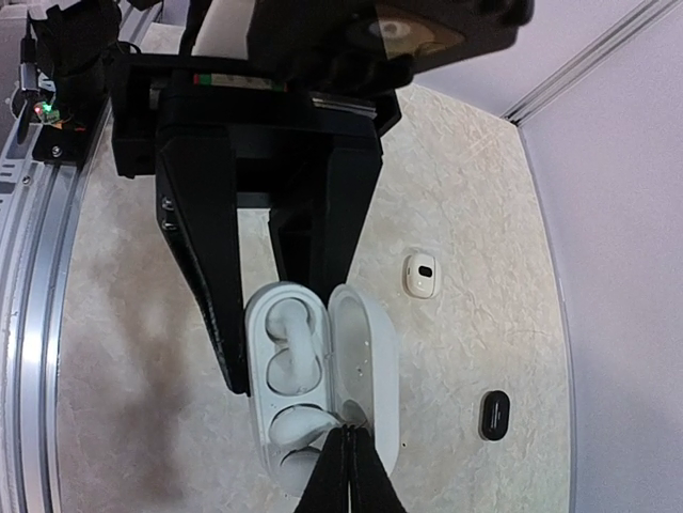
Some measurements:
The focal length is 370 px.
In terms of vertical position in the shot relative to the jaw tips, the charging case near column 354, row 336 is further up.
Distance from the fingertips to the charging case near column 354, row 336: 3 centimeters.
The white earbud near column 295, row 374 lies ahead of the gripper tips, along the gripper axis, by 1 centimeter.
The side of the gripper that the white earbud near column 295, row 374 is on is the left.
